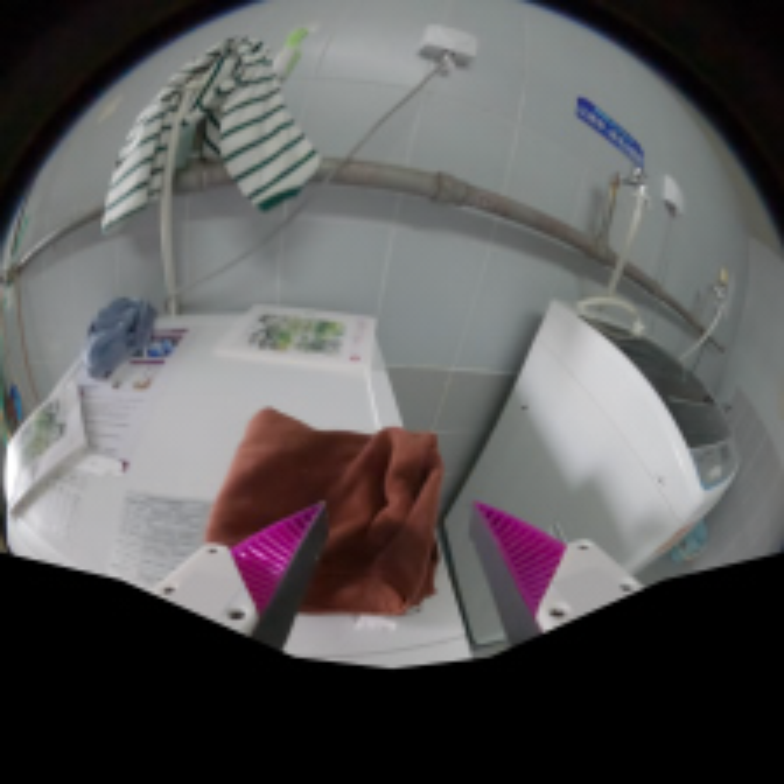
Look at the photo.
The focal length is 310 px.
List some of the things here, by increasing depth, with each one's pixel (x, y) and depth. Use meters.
- brown cloth: [379, 491], 0.240 m
- white washing machine: [190, 435], 0.273 m
- grey pipe: [201, 176], 0.300 m
- white washing machine: [600, 435], 0.402 m
- white picture box: [274, 334], 0.451 m
- white hose: [586, 306], 0.563 m

